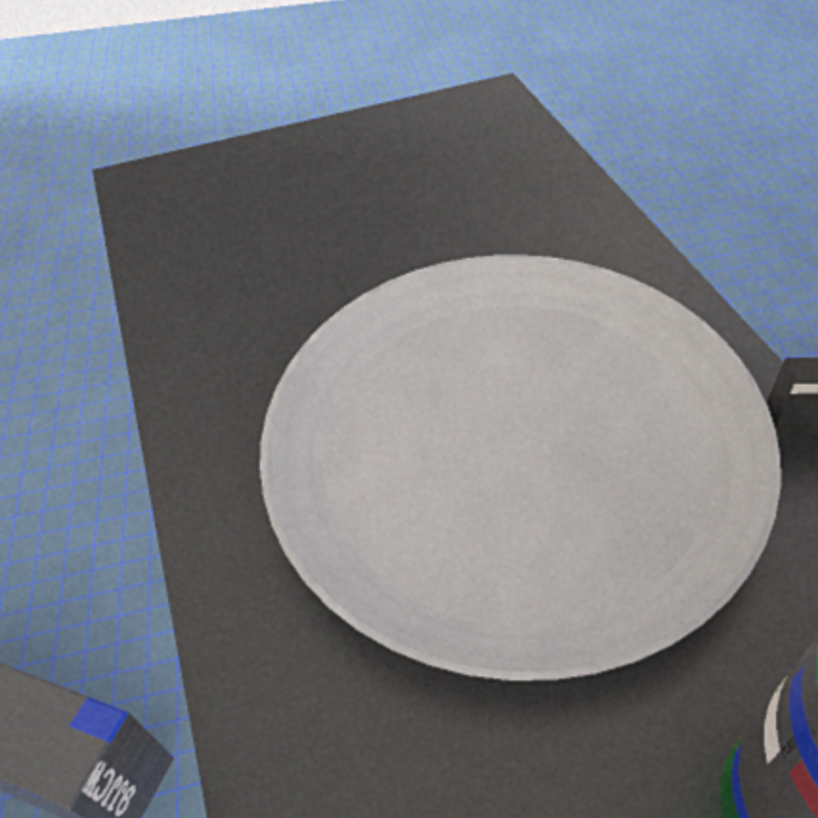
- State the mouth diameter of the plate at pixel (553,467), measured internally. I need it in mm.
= 182
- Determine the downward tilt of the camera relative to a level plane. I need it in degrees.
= 51
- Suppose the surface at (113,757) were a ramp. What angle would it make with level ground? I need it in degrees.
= 89
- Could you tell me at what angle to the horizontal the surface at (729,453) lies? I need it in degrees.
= 32
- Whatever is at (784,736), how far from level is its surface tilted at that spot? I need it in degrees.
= 90
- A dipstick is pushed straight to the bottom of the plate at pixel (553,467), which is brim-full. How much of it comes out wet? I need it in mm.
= 12
